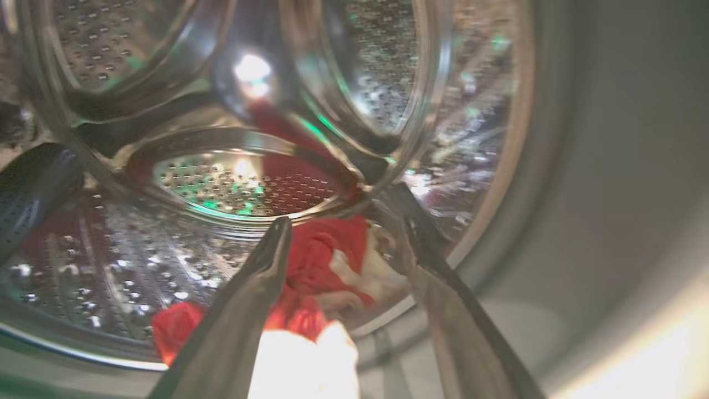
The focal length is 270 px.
Q1. Work out how far the spot at (74, 364) is from the spot at (55, 336). Measure in centimeters.
A1. The distance is about 2.5 cm.

Q2. Depth estimate for the spot at (65, 348), please. Measure in centimeters.
A2. Maybe 16.0 cm.

Q3. Range to the spot at (65, 376)? Measure in centimeters.
A3. Estimated at 14.7 cm.

Q4. Where along the depth axis is the spot at (74, 364), counting from the camera? Measure in centimeters.
A4. I'd estimate 15.5 cm.

Q5. How far into the scene is the spot at (55, 336), counting from the camera? Measure in centimeters.
A5. Looks like 16.1 cm.

